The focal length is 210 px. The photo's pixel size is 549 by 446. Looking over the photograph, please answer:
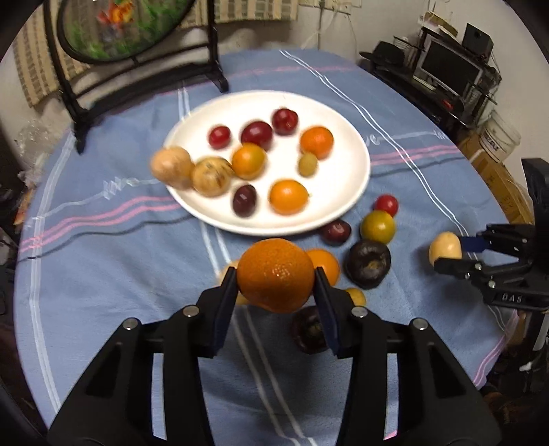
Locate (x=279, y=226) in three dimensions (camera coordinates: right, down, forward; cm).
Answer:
(0.5, 0.9, 19.6)

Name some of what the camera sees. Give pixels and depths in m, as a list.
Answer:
- white plate (347, 192): 0.221 m
- black stand (144, 79): 0.314 m

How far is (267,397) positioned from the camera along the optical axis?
0.126 metres

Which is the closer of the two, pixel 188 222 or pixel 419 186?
pixel 188 222

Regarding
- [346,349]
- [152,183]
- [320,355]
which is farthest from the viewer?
[152,183]

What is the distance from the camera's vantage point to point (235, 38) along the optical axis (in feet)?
2.500

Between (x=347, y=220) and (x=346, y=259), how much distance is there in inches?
2.12

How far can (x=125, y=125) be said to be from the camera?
306 millimetres

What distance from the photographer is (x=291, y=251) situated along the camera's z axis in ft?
0.363

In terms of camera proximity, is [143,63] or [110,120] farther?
[110,120]

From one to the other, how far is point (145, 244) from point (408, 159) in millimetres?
386

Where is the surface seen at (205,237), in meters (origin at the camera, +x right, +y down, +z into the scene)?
(-0.071, 0.021, 0.206)

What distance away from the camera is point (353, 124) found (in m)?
0.317

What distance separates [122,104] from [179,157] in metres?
0.339

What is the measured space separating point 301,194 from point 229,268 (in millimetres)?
110

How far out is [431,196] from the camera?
250 mm

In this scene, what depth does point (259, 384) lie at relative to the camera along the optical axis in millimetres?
134

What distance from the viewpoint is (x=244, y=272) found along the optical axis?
106mm
